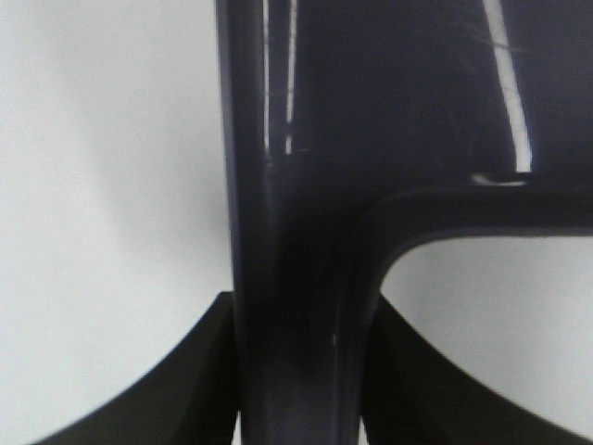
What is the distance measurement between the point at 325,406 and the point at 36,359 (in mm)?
110

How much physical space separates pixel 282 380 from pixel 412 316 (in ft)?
0.158

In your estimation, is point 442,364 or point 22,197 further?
point 22,197

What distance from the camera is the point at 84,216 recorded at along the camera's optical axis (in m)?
0.152

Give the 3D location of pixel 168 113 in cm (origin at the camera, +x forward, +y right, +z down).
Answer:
(13.9, -3.8, -2.7)

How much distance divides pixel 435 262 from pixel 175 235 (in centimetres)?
8.4

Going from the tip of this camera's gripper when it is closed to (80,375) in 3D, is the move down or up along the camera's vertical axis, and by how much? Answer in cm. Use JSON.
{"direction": "down", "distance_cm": 3.3}

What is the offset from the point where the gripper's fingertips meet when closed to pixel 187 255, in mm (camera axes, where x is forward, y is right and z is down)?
(32, -36, -14)

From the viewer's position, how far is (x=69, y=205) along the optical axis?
0.151 metres

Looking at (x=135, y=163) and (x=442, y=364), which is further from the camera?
(x=135, y=163)

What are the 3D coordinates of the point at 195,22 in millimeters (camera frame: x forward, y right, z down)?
(131, -28, -51)

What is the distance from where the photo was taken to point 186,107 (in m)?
0.138

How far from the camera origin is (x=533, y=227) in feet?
0.451

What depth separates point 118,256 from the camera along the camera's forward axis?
0.511 feet

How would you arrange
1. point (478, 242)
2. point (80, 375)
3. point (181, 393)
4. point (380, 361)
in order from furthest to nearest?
point (80, 375)
point (478, 242)
point (380, 361)
point (181, 393)

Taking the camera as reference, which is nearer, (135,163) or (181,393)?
(181,393)

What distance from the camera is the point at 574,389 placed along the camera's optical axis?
0.154 m

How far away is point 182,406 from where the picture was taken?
0.227 ft

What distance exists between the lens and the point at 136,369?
0.555 feet

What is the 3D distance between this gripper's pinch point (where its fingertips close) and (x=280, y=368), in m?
0.023

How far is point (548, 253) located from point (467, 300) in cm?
2.8

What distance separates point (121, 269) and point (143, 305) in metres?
0.015

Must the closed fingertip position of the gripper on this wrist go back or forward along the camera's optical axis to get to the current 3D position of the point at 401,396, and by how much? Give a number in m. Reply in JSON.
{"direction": "back", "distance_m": 0.042}

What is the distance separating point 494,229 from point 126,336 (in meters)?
0.129

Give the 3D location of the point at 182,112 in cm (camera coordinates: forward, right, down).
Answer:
(13.9, -3.4, -2.7)

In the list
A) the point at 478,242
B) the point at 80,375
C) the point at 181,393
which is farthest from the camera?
the point at 80,375

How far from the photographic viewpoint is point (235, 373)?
0.353ft
